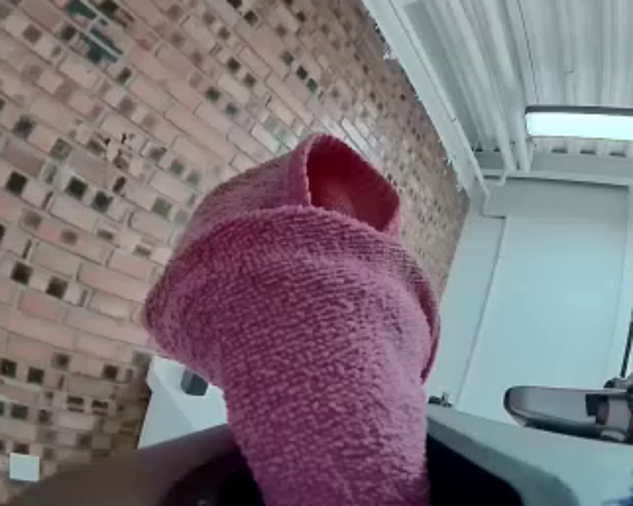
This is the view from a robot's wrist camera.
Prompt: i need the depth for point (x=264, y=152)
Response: 101.7 centimetres.

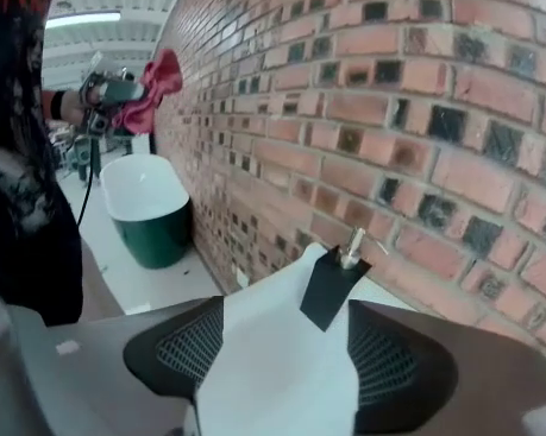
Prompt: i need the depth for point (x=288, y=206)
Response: 44.2 centimetres.

